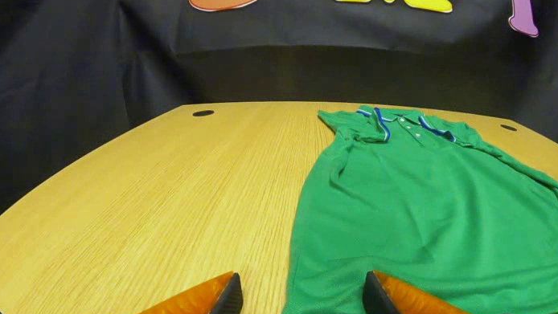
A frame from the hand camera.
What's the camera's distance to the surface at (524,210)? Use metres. ~0.181 m.
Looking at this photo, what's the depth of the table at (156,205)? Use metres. ~0.243 m.
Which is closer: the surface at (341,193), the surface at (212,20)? The surface at (341,193).
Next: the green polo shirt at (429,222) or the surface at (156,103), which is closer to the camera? The green polo shirt at (429,222).
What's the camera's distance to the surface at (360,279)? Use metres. ~0.146 m.
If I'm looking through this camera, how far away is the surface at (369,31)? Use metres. ~0.557 m.
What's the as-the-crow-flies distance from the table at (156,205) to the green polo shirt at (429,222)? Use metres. ~0.269 m.
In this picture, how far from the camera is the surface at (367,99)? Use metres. ~0.643 m.
